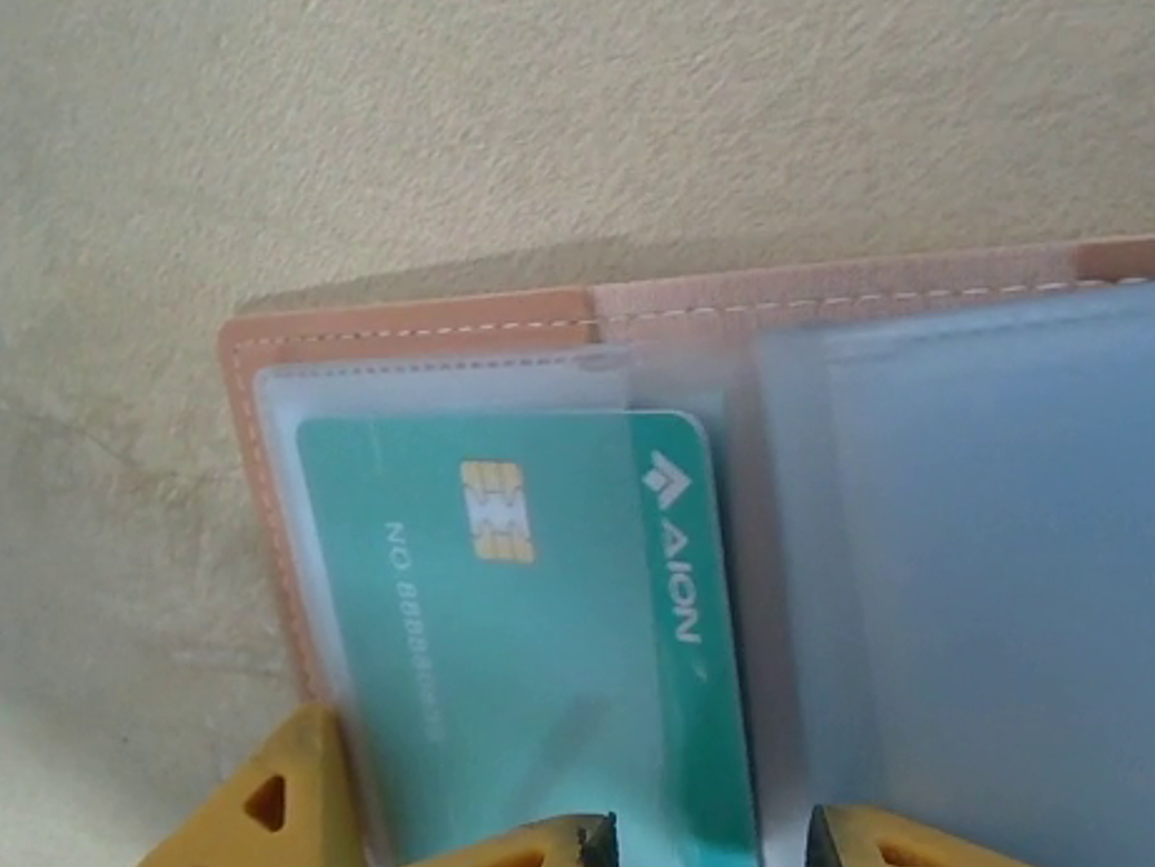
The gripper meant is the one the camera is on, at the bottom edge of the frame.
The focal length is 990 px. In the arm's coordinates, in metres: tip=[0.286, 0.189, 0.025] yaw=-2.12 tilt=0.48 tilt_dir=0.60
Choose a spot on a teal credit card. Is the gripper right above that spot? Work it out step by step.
Teal credit card: at (539, 630)
Where the gripper would land: (747, 812)
Offset right in the picture ≈ -0.023 m
Offset up in the picture ≈ 0.016 m
Picture right, in the arm's axes = (cos(yaw), sin(yaw)) = (cos(-2.12), sin(-2.12)) = (-0.522, -0.853)
Picture up, in the arm's axes = (-sin(yaw), cos(yaw)) = (0.853, -0.522)
Move = offset right × picture right + offset up × picture up = -0.023 × (-0.522, -0.853) + 0.016 × (0.853, -0.522) = (0.026, 0.011) m
New position = tip + move = (0.286, 0.189) + (0.026, 0.011) = (0.312, 0.200) m
Length of the move = √(0.026² + 0.011²) = 0.028 m
Lined up (within 0.02 m)? 0.028 ≥ 0.02, so no
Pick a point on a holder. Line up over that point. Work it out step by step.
Holder: at (417, 316)
Where the gripper would land: (747, 812)
Offset right in the picture ≈ -0.042 m
Offset up in the picture ≈ 0.048 m
Picture right, in the arm's axes = (cos(yaw), sin(yaw)) = (cos(-2.12), sin(-2.12)) = (-0.522, -0.853)
Picture up, in the arm's axes = (-sin(yaw), cos(yaw)) = (0.853, -0.522)
Move = offset right × picture right + offset up × picture up = -0.042 × (-0.522, -0.853) + 0.048 × (0.853, -0.522) = (0.063, 0.011) m
New position = tip + move = (0.286, 0.189) + (0.063, 0.011) = (0.349, 0.200) m
Length of the move = √(0.063² + 0.011²) = 0.064 m
Lined up already (within 0.02 m)? 0.064 ≥ 0.02, so no
